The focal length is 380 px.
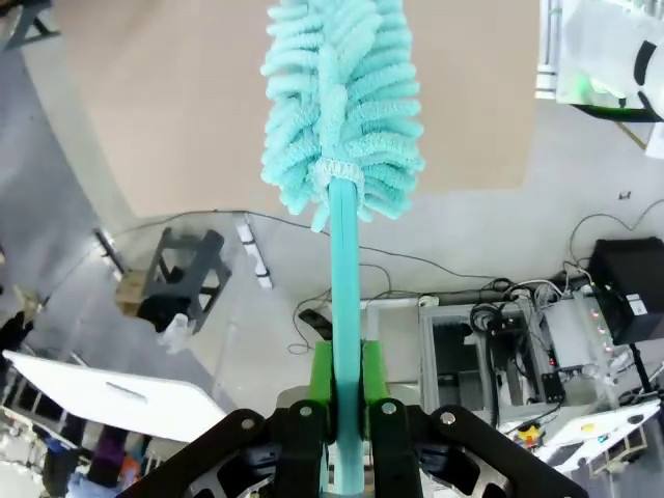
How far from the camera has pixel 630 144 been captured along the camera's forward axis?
3.864ft

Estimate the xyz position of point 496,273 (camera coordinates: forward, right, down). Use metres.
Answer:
(1.783, 0.803, 0.087)

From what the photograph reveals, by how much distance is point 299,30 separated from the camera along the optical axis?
136mm

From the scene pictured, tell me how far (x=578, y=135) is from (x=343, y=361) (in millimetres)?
1519

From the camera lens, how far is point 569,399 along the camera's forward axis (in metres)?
1.57

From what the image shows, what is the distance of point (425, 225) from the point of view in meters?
1.63

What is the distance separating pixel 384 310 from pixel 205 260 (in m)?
0.98

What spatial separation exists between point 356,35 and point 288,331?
2.29m

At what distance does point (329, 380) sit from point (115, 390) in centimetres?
139.5

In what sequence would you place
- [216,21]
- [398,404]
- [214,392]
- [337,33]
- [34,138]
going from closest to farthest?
[398,404] < [337,33] < [216,21] < [214,392] < [34,138]

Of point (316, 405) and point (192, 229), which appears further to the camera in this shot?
point (192, 229)

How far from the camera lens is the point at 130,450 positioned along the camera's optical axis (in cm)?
368.6

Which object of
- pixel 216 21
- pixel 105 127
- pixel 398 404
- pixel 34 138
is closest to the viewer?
pixel 398 404

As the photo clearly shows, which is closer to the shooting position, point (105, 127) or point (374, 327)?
point (105, 127)

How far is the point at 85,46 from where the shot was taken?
1.192ft

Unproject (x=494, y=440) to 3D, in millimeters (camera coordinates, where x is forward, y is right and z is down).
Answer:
(88, 43, 50)

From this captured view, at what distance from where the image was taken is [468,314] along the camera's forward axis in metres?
1.80

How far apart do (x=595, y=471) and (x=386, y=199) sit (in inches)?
187.13

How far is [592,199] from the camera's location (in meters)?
1.40

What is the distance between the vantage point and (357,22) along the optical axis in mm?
130

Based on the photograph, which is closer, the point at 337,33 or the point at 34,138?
the point at 337,33

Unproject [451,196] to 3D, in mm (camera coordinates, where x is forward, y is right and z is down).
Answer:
(1503, 477, -246)

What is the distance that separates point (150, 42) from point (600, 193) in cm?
171.9
